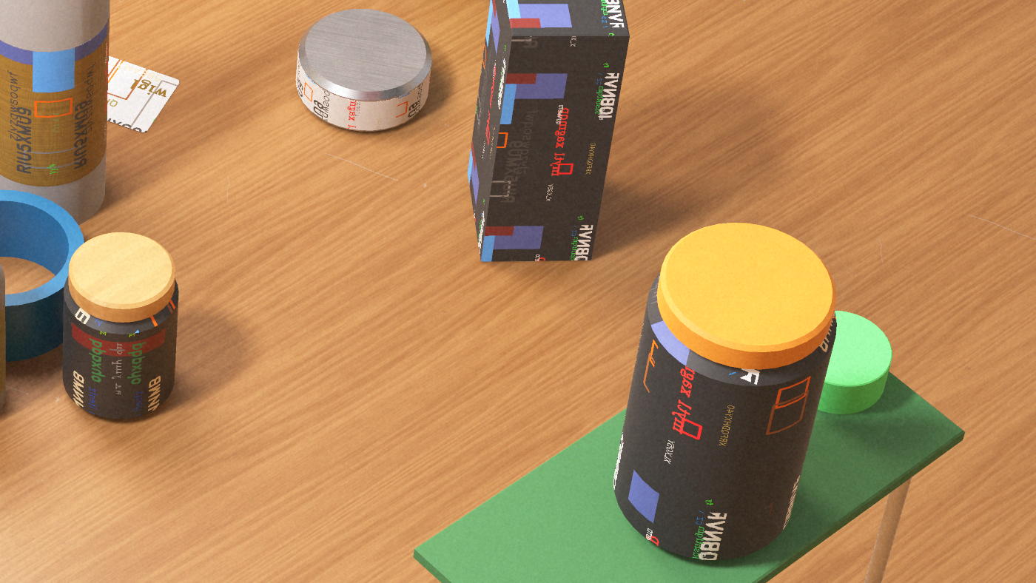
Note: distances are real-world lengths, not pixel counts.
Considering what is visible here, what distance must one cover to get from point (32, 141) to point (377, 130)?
9.62 inches

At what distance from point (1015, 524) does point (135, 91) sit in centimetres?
61.9

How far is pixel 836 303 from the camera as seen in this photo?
213.9 cm

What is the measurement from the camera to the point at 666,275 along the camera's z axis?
1501 mm

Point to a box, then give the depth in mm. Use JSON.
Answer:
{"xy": [545, 126], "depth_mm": 2052}

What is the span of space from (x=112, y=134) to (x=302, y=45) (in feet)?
0.435

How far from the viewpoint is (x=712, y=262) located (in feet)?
4.953

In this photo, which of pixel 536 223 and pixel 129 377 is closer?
pixel 129 377

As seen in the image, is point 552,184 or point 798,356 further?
point 552,184

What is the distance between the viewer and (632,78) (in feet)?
7.416

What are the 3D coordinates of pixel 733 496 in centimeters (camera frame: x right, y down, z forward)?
(9.6, 9.1, 154.3)

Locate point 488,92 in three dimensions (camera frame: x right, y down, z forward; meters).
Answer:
(-0.018, -0.119, 2.089)

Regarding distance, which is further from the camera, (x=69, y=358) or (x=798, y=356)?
(x=69, y=358)

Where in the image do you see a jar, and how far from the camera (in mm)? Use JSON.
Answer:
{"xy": [120, 325], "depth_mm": 1955}

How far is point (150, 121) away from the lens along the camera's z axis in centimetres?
218.5

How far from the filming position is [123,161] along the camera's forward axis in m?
2.160

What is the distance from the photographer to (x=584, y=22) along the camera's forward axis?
2009 mm

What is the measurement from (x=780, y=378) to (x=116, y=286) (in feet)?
1.878

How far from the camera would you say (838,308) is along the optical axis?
84.14 inches
